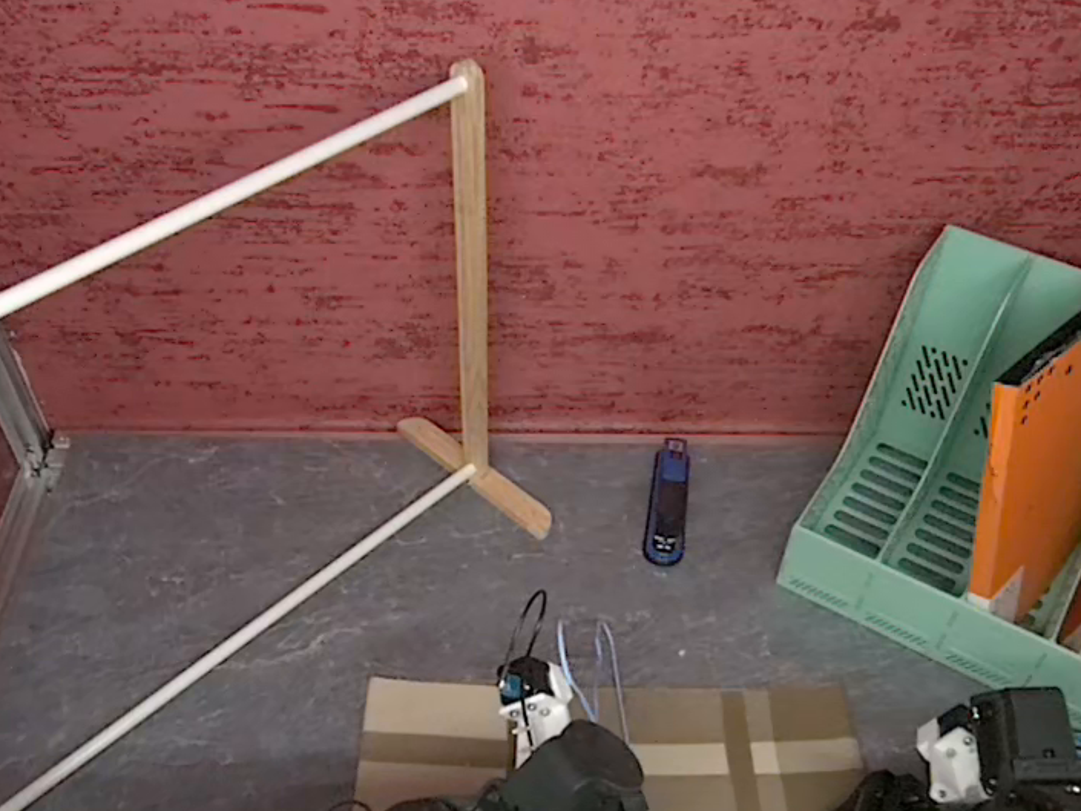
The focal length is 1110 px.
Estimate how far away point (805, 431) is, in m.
1.26
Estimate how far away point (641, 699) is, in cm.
101.7
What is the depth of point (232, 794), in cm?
96.0
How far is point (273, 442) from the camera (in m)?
1.24
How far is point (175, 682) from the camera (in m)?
1.01
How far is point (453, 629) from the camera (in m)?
1.08
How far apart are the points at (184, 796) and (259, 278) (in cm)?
50.6
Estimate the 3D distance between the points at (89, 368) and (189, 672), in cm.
39.0
